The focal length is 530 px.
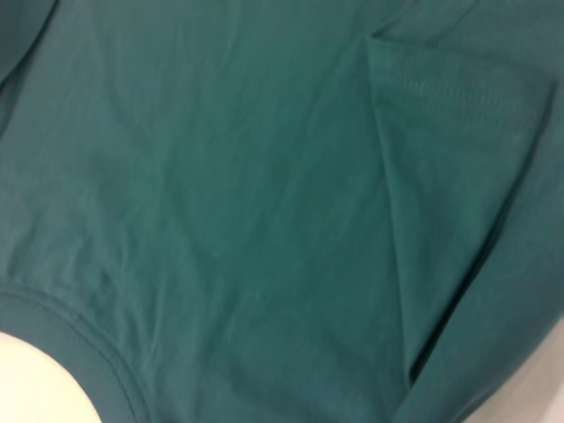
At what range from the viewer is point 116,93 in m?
0.321

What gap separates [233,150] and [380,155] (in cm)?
7.8

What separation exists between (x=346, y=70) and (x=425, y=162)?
62 millimetres

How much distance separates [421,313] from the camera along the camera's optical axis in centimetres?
20.6

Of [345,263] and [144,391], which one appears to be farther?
[144,391]

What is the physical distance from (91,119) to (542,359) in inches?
10.64

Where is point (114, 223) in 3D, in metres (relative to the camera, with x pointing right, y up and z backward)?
(-0.095, -0.005, -0.293)

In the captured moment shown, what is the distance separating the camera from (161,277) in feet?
0.886

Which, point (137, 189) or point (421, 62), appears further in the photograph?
point (137, 189)

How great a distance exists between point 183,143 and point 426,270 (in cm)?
14.7

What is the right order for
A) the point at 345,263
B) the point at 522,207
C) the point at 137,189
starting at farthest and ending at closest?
the point at 137,189 → the point at 345,263 → the point at 522,207

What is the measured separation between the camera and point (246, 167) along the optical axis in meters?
0.263

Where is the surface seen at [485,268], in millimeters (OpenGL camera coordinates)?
(74, -20, -201)

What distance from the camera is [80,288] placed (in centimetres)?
29.3

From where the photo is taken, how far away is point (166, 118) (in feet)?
0.974

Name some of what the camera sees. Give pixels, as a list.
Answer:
- curved collar band [98,352]

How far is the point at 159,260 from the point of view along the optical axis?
27.3cm

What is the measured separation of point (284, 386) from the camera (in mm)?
227
